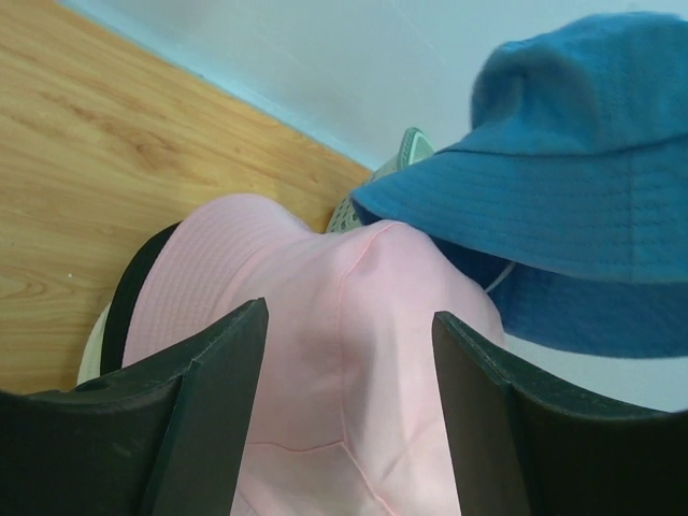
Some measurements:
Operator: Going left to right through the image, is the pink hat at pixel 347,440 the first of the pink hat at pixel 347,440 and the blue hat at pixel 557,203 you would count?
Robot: yes
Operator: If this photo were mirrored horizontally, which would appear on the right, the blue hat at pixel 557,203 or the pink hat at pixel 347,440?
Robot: the pink hat
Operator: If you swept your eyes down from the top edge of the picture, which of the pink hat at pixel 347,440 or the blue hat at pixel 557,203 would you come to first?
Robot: the blue hat
